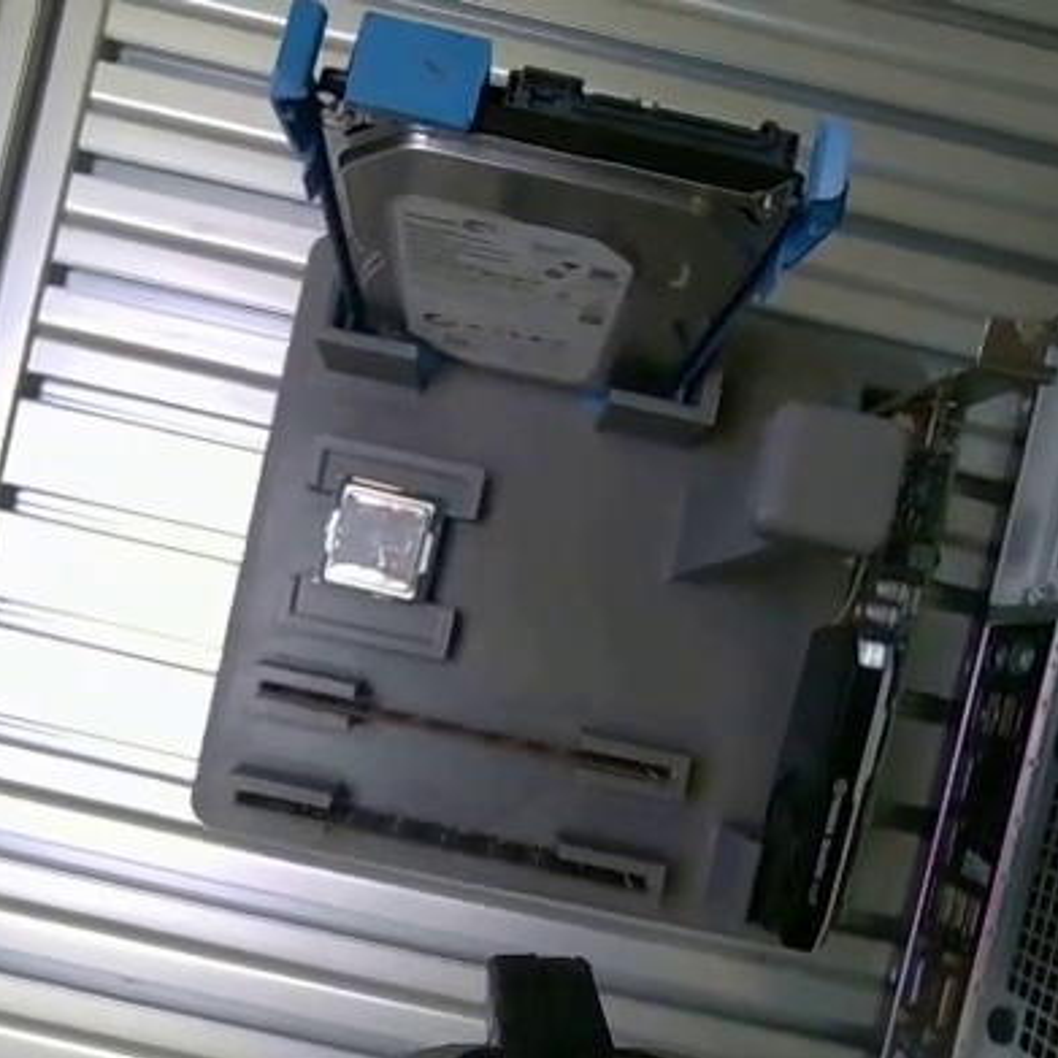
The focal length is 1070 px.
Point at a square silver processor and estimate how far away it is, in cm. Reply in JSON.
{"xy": [382, 534], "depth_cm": 35.0}
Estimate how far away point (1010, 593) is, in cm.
35.9
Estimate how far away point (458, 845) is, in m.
0.362
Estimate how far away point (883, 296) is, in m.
0.369
